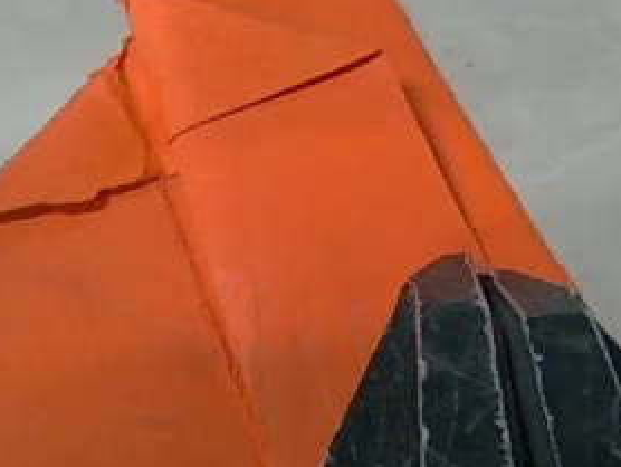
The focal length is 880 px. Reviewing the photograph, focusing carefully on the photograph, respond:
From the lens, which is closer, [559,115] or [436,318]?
[436,318]

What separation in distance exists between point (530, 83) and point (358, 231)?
1.30 inches

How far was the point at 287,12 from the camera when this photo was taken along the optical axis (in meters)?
0.137

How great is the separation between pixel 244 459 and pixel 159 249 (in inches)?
1.26

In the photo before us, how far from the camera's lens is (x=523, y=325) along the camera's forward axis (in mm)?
82

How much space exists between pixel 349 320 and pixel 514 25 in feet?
0.174

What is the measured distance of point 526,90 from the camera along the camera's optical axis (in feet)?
0.395

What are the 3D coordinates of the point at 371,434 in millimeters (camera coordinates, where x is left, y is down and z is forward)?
(-5, 15, 68)

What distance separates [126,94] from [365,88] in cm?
3.4

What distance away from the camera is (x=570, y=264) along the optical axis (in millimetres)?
104

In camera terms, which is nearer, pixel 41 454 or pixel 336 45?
pixel 41 454

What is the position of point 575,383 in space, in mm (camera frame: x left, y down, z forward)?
(-22, 12, 71)

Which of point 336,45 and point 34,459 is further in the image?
point 336,45

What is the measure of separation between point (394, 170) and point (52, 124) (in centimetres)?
4.8

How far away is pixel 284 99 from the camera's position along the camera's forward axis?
0.129 meters

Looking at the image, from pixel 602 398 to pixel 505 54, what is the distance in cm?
6.9

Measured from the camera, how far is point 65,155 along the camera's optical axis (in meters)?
0.123

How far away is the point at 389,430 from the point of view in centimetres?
6.7

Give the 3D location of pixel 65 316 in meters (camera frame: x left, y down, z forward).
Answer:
(0.030, 0.010, 0.113)

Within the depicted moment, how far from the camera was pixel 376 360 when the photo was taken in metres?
0.078

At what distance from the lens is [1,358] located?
0.361ft
